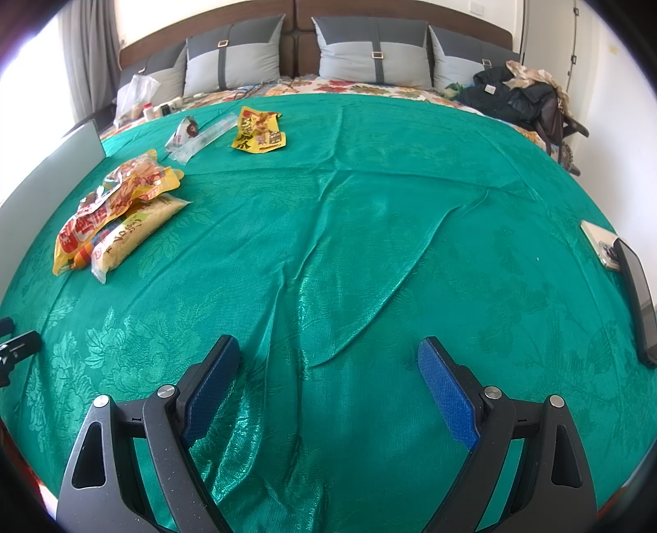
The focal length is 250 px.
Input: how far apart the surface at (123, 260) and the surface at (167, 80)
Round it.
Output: 149 centimetres.
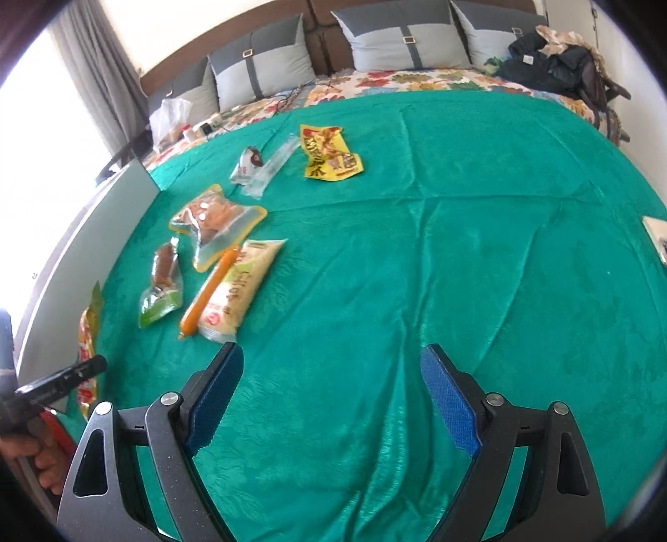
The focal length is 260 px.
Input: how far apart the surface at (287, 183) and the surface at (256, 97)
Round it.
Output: 113 centimetres.
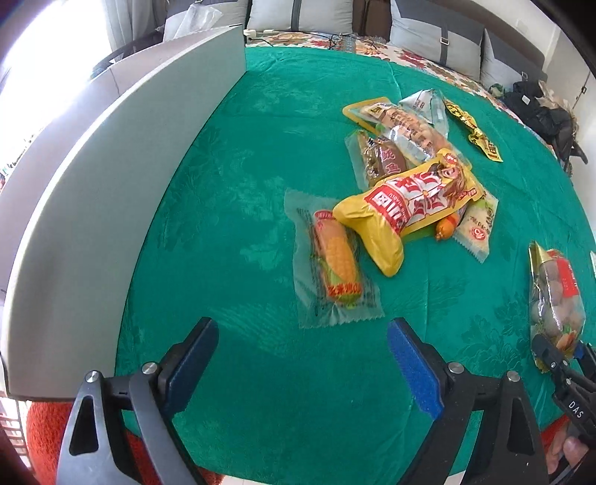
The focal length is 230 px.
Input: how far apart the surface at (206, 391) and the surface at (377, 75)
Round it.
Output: 52 centimetres.
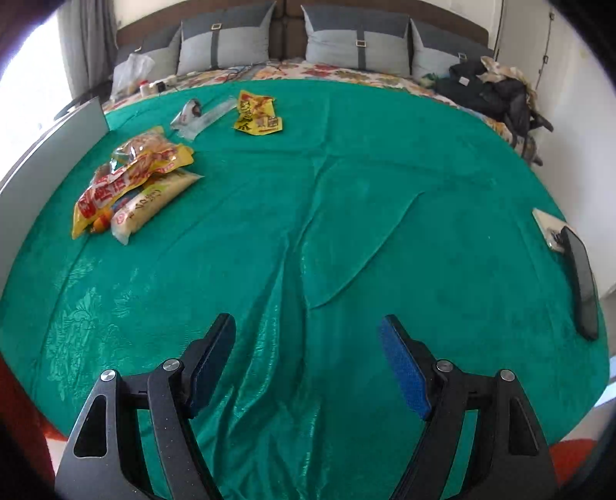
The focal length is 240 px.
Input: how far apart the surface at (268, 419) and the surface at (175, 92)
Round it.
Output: 74 centimetres.
